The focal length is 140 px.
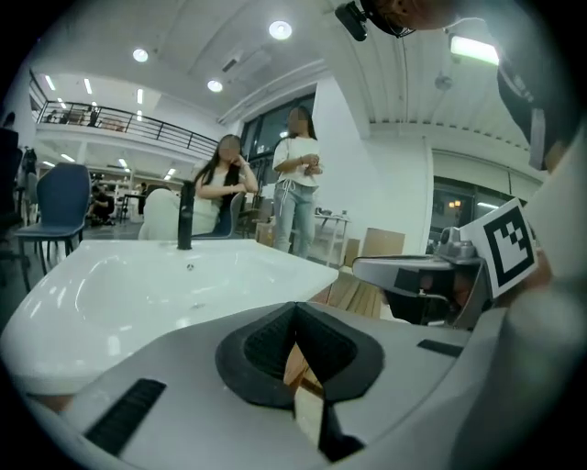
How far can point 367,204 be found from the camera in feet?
6.940

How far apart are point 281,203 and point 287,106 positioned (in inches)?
179.83

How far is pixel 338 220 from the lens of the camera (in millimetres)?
1810

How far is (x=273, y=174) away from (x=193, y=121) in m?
4.250

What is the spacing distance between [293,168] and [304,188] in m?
0.183

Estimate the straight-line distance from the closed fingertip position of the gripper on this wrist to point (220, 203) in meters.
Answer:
1.022

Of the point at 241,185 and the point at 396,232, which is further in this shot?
the point at 396,232

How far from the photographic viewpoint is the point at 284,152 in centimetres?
100.5

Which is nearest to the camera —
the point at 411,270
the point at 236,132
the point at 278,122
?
the point at 411,270

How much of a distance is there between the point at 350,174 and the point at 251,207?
291.9cm

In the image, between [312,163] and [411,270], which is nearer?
[411,270]

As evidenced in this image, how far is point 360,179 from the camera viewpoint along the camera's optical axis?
2.162 m

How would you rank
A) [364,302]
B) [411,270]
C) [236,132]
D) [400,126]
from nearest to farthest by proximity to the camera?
1. [411,270]
2. [364,302]
3. [400,126]
4. [236,132]

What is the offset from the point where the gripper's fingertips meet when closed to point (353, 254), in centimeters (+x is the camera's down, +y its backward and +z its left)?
(29.6, -208.1, -94.6)

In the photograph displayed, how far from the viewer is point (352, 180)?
88.15 inches

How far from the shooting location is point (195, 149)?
4.112m

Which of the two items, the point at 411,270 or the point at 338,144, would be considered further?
the point at 338,144

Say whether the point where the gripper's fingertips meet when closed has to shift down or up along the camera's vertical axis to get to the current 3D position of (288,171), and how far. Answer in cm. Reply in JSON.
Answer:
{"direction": "up", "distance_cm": 54.8}

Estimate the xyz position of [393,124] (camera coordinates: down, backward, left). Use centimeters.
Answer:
(-188.1, -171.9, -168.3)

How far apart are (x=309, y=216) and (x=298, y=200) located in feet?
0.536

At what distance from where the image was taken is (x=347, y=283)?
5.543 ft

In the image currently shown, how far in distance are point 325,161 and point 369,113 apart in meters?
1.172

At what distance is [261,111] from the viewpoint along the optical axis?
3967mm

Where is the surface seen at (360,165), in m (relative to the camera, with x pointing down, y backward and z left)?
(-1.184, -2.151, -1.129)

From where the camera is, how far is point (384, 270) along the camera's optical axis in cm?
12.6

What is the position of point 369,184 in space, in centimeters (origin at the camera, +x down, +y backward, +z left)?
(-81.3, -209.4, -121.9)

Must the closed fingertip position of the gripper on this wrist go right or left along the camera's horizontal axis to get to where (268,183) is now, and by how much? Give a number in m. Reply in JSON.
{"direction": "left", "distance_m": 0.791}
